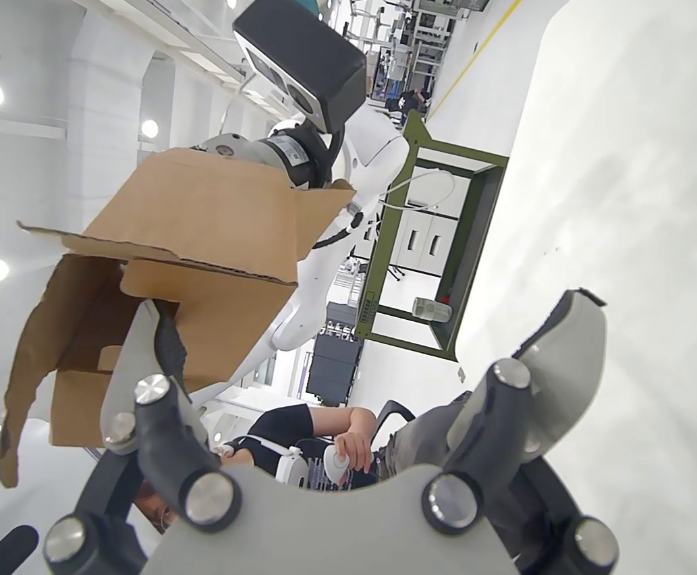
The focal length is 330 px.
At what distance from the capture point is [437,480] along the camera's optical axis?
59mm

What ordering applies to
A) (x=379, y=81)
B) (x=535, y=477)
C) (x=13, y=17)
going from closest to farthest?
1. (x=535, y=477)
2. (x=13, y=17)
3. (x=379, y=81)

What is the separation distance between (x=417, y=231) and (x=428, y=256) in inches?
6.20

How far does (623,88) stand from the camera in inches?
11.39

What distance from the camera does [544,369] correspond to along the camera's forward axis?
0.267ft

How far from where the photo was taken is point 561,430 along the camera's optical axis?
0.079 meters

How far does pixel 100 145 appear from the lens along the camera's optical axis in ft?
11.359

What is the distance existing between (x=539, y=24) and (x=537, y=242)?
253.2 cm

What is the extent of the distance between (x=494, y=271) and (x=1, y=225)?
4.359m

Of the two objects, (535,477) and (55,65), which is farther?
(55,65)

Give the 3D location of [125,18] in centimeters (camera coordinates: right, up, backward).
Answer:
(-245.9, 294.7, -318.0)

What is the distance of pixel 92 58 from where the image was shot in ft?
10.120

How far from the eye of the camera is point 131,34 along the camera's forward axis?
3.284 m

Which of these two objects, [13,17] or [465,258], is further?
[13,17]

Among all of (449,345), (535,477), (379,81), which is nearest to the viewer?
(535,477)

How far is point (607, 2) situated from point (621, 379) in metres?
0.407

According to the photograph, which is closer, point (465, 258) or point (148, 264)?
point (148, 264)

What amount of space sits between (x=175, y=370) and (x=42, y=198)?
4.516 m

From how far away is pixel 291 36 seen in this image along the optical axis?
14.4 cm

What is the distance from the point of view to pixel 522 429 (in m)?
0.072

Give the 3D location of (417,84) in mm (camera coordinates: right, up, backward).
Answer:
(1120, 3408, -5240)

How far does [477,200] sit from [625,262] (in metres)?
1.019

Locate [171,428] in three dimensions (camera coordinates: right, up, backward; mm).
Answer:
(-39, -31, -70)
